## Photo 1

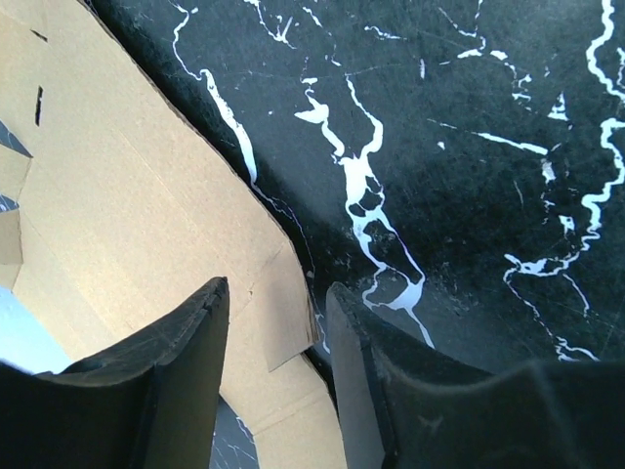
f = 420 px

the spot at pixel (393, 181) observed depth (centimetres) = 13.8
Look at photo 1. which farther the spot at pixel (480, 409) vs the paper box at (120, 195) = paper box at (120, 195)
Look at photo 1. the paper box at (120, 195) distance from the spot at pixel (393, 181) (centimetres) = 16.1
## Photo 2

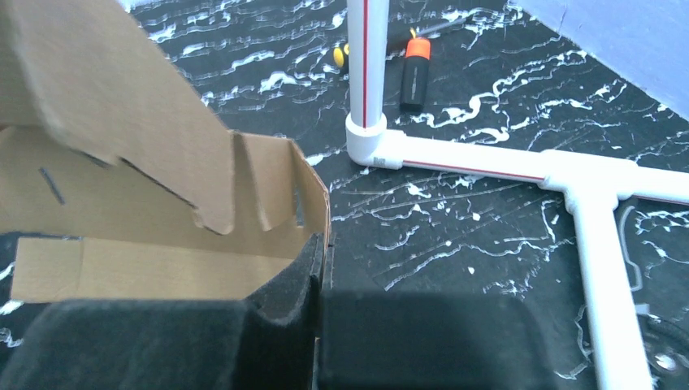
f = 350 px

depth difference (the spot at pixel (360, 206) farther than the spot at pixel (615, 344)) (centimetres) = 8.7
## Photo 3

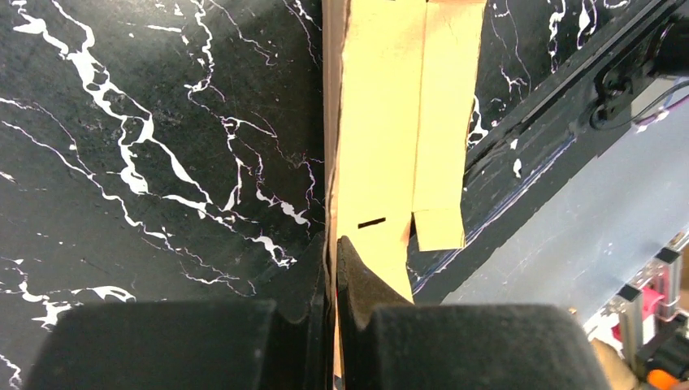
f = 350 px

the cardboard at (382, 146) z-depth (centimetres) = 28.0
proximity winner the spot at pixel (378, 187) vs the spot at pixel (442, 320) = spot at pixel (442, 320)
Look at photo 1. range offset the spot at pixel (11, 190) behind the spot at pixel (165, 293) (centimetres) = 5.4
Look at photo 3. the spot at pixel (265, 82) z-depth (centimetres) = 24.0
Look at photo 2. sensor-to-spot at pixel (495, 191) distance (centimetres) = 30.6
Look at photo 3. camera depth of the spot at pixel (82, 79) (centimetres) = 19.6
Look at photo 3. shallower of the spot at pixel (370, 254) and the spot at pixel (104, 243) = spot at pixel (104, 243)
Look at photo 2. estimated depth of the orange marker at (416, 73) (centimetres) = 37.6
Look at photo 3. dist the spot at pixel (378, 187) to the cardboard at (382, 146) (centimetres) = 3.4
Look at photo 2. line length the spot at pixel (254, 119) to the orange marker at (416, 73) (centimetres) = 17.8
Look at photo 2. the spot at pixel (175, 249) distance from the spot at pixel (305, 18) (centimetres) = 36.2
